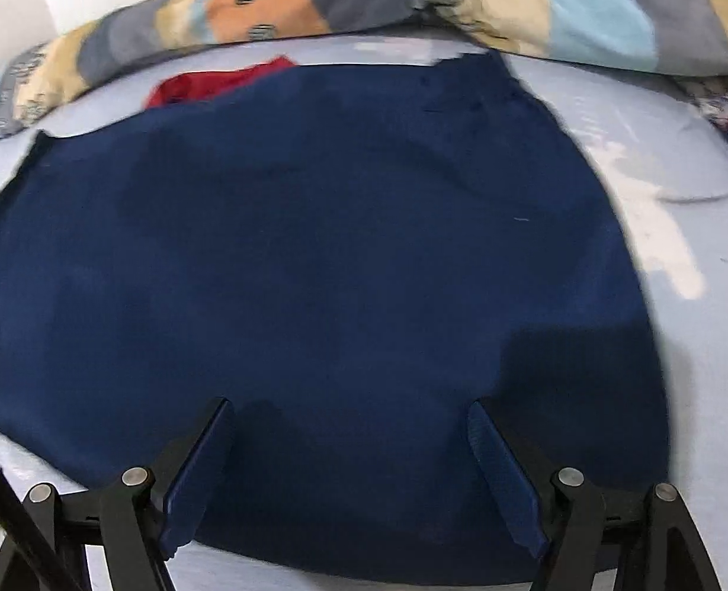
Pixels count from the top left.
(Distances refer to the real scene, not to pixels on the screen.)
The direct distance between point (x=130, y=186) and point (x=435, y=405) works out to 0.222 metres.
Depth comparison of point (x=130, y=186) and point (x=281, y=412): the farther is point (x=130, y=186).
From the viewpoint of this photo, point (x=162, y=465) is 0.072 metres away.
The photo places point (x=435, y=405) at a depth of 0.123 metres.
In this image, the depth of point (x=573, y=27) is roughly 0.276 metres.
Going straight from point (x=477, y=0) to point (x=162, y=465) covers 0.468 metres.
